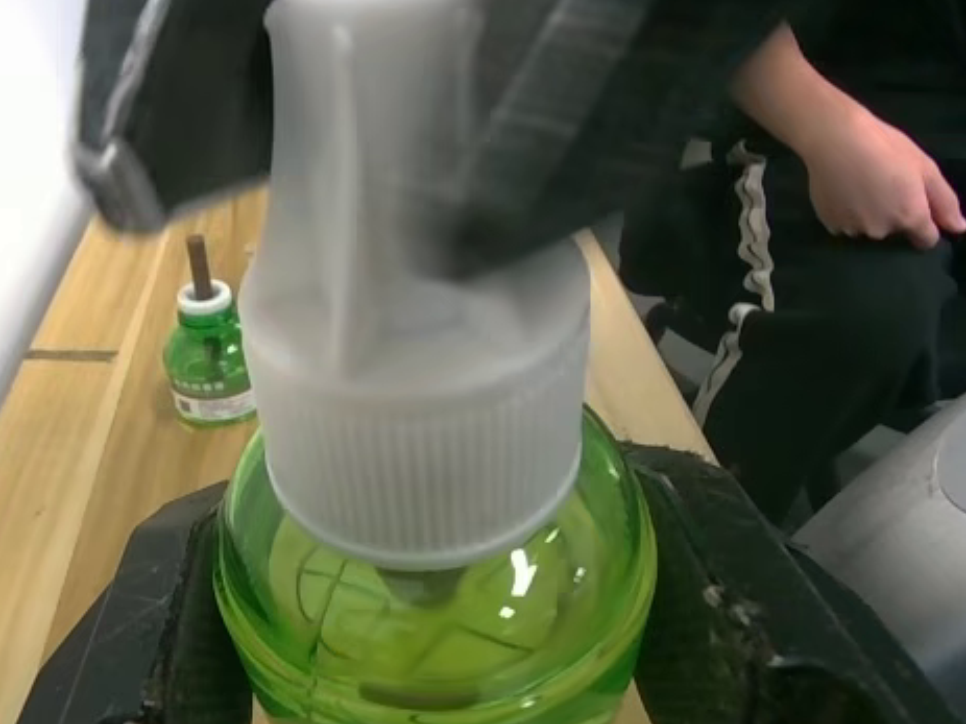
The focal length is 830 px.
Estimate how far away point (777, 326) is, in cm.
83.2
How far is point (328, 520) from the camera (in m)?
0.07
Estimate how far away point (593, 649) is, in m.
0.07
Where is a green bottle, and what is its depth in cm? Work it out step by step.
Location: (428, 652)
Opposite edges: (231, 638), (647, 611)
Size in pixels = sqrt((647 - 231)^2 + (638 - 611)^2) = 417 px
Actual size: about 3.7 cm
Depth = focal length * actual size / size in pixels = 830 * 3.7 / 417 = 7.4 cm
